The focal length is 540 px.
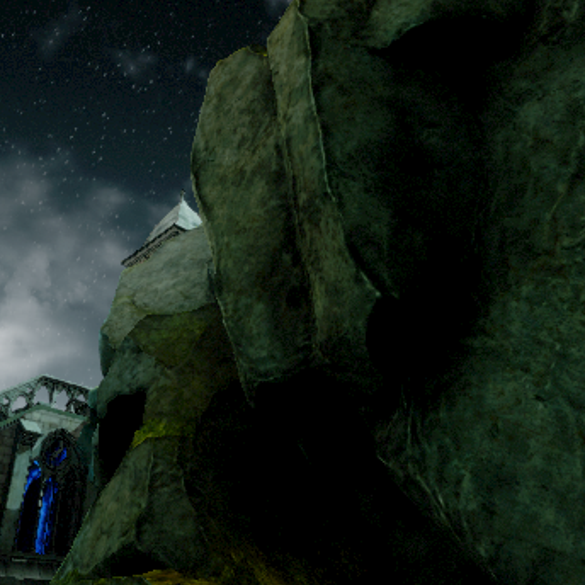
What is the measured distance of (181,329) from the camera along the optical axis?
877 cm

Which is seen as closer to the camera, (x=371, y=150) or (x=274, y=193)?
(x=371, y=150)

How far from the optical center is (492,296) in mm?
4981

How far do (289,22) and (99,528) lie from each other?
20.9 feet

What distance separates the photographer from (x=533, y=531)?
4162mm

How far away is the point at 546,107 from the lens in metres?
5.37

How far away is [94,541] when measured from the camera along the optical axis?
20.4ft

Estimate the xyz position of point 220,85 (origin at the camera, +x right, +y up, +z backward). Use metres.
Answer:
(-1.12, 3.18, -7.94)

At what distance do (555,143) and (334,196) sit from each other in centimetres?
199

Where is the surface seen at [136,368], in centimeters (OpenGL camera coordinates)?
(-241, -113, -825)

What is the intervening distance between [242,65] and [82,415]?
19573mm

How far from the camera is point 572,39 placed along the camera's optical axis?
18.5ft

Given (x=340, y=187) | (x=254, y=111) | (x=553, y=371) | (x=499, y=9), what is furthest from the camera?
(x=254, y=111)

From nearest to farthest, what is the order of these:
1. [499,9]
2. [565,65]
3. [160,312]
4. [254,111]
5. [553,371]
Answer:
[553,371] → [565,65] → [499,9] → [254,111] → [160,312]

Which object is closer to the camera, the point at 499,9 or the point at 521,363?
the point at 521,363

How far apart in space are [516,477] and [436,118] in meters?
3.36

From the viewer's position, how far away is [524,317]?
15.7ft

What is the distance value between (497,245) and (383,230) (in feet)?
3.35

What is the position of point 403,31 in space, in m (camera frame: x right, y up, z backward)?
(1.17, 2.82, -5.78)

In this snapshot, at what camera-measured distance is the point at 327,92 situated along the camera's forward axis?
5.72 metres

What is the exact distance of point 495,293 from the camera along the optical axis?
497cm

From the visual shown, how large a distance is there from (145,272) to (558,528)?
12.0m

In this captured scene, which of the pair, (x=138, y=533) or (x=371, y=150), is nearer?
(x=371, y=150)
